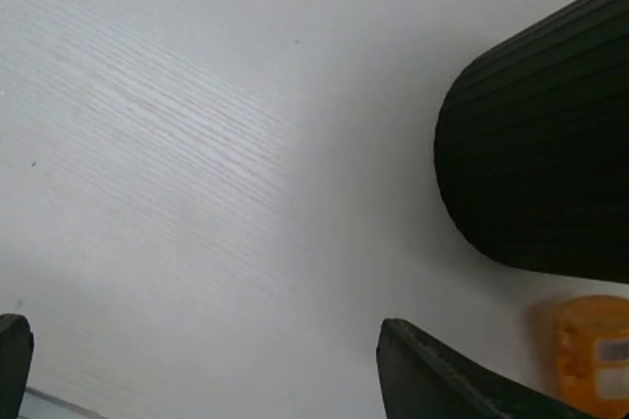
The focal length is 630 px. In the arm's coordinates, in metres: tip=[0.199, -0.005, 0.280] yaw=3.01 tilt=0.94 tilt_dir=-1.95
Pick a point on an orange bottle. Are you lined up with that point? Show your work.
Orange bottle: at (604, 370)
Going straight down, the gripper lands at: (85, 293)
Error right in the picture ≈ 0.364 m
Error up in the picture ≈ -0.057 m
Picture right, in the arm's axes = (cos(yaw), sin(yaw)) = (cos(3.01), sin(3.01)) = (-0.991, 0.131)
Picture up, in the arm's axes = (-sin(yaw), cos(yaw)) = (-0.131, -0.991)
Move = error right × picture right + error up × picture up = 0.364 × (-0.991, 0.131) + (-0.057) × (-0.131, -0.991) = (-0.353, 0.104) m
New position = tip + move = (0.199, -0.005) + (-0.353, 0.104) = (-0.154, 0.099) m
Length of the move = √((-0.353)² + 0.104²) = 0.368 m
Lined up (within 0.02 m)? 0.368 ≥ 0.02, so no
